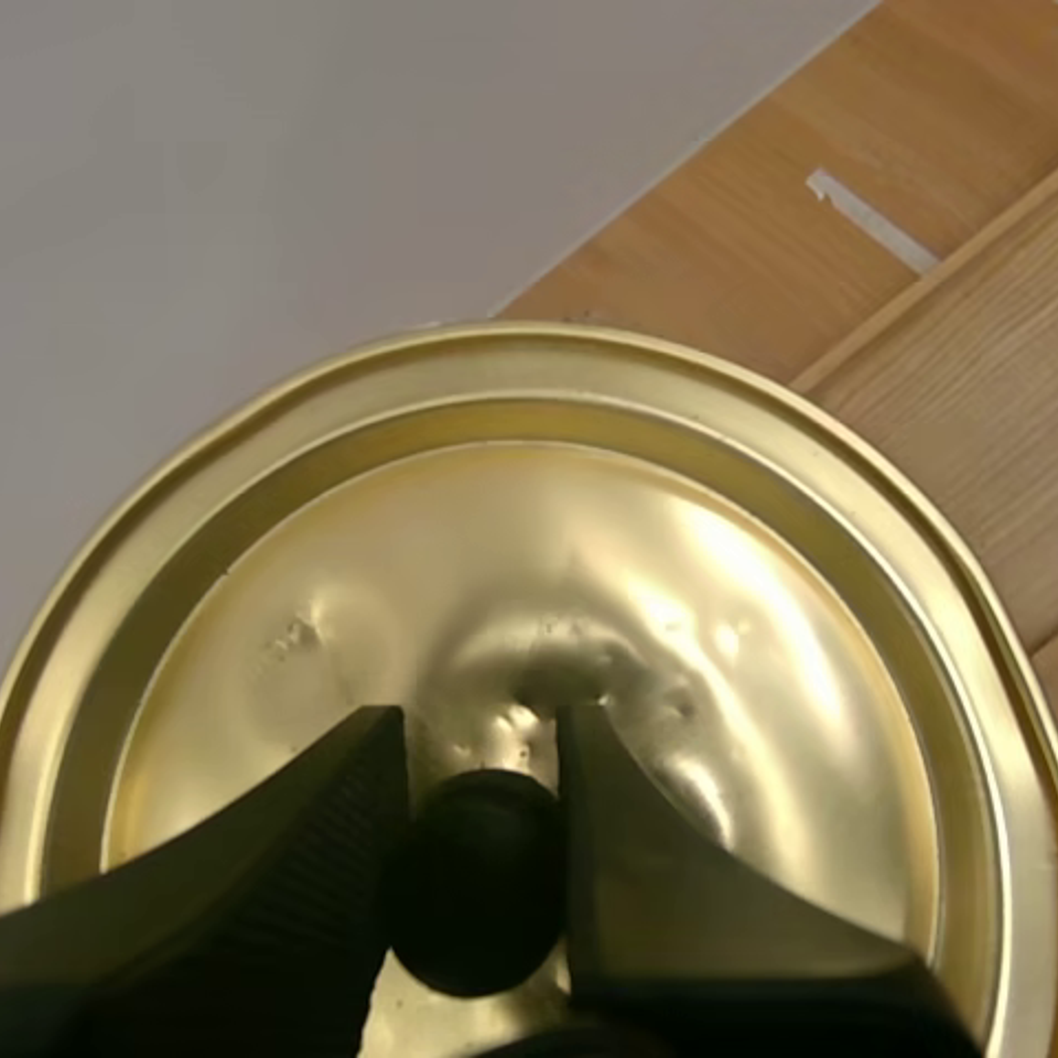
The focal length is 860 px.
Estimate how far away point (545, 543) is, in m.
0.154
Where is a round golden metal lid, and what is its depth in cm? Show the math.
Pixel: (477, 527)
Edges: (54, 595), (1051, 723)
Size in pixels = sqrt((1051 - 54)**2 + (723 - 595)**2) = 1005 px
Real size ~ 16.4 cm
Depth = focal length * real size / size in pixels = 860 * 16.4 / 1005 = 14.0 cm
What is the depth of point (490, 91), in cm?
37.9
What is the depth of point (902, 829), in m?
0.141
